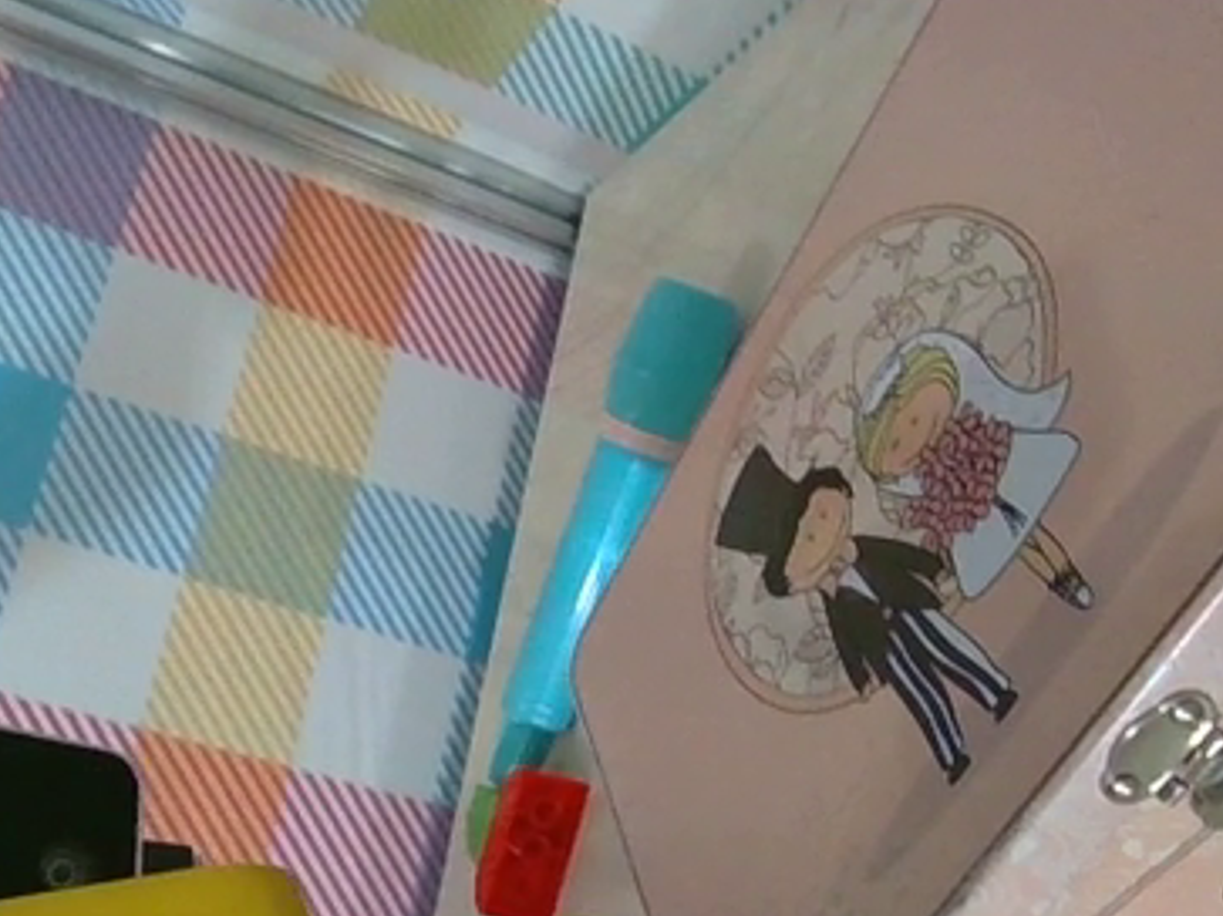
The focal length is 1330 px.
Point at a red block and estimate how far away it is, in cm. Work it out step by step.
Pixel: (534, 836)
Opposite edges: (491, 835), (571, 859)
Apparent size = √((571 - 491)² + (859 - 835)²) = 84 px
Real size ≈ 3.6 cm
Distance from the camera = focal length × real size / apparent size = 1330 × 3.6 / 84 = 57.0 cm
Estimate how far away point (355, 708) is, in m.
0.77
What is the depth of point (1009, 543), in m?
0.24
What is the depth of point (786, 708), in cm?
29.4
